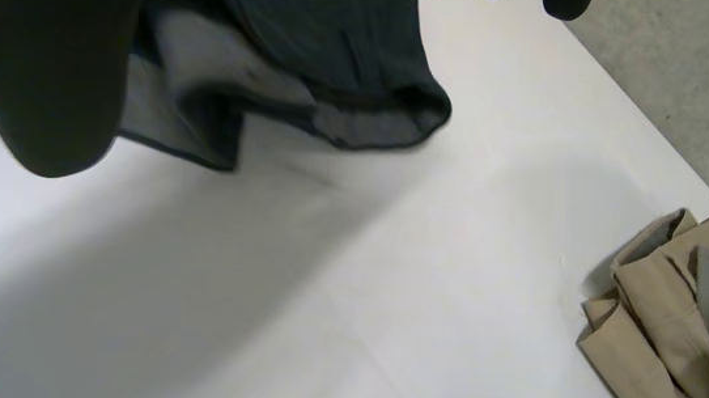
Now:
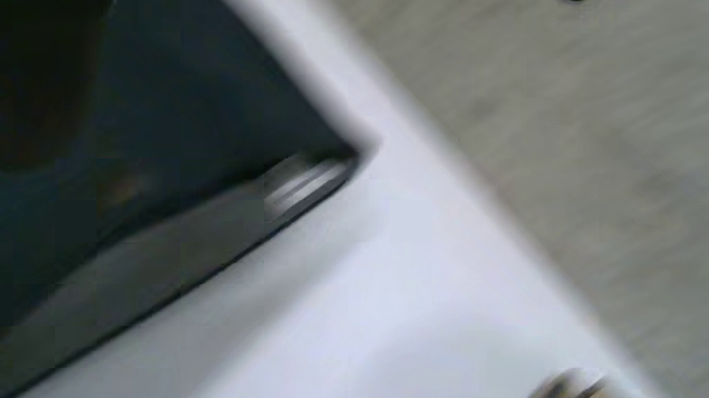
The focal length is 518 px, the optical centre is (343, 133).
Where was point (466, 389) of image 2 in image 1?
[584, 211]
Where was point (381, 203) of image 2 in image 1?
[498, 52]
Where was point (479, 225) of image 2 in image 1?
[591, 85]
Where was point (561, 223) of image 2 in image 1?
[678, 86]
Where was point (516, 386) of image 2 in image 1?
[629, 219]
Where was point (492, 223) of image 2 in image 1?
[604, 85]
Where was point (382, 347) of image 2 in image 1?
[508, 164]
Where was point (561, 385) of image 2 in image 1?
[676, 219]
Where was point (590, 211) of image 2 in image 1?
out of view
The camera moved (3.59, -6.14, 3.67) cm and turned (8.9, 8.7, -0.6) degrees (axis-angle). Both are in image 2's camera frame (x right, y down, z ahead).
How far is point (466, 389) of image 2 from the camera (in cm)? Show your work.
In image 1: (584, 211)
Lens distortion: small
With the camera's turn undone = (584, 211) rotated by (-8.9, -8.7, 0.6) degrees = (499, 291)
Shift in y = 291 − 389 = -98 px
Pixels from centre = 291 − 133 = 158 px
Depth = (focal length × move down − pixels from centre × move ahead) / shift = (518 × (-6.14) − 158 × 3.67) / (-98) = (-3180.52 − 579.86) / (-98) = -3760.38 / (-98) = 38.4 cm
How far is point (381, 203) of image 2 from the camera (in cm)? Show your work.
In image 1: (498, 52)
Lens distortion: small
With the camera's turn undone = (498, 52) rotated by (-8.9, -8.7, 0.6) degrees = (414, 136)
Shift in y = 136 − 203 = -67 px
Pixels from centre = 136 − 133 = 3 px
Depth = (focal length × move down − pixels from centre × move ahead) / shift = (518 × (-6.14) − 3 × 3.67) / (-67) = (-3180.52 − 11.01) / (-67) = -3191.53 / (-67) = 47.6 cm
